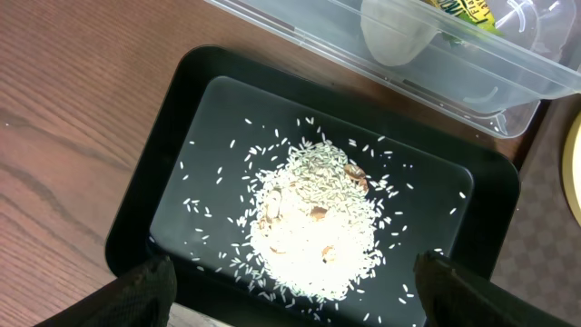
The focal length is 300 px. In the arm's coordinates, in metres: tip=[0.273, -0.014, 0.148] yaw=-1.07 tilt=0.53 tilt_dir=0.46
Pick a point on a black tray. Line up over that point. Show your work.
Black tray: at (227, 90)
Spot straight below the gripper: (286, 217)
Error right in the picture ≈ -0.052 m
Error up in the picture ≈ 0.108 m
Picture right, in the arm's axes = (cos(yaw), sin(yaw)) = (cos(-1.07), sin(-1.07)) = (0.480, -0.877)
Picture up, in the arm's axes = (-sin(yaw), cos(yaw)) = (0.877, 0.480)
Move = error right × picture right + error up × picture up = -0.052 × (0.480, -0.877) + 0.108 × (0.877, 0.480) = (0.070, 0.097) m
Target = tip + move = (0.273, -0.014) + (0.070, 0.097) = (0.343, 0.083) m
Length of the move = √(0.070² + 0.097²) = 0.120 m
Lined up before moving (within 0.02 m)? 0.120 ≥ 0.02, so no
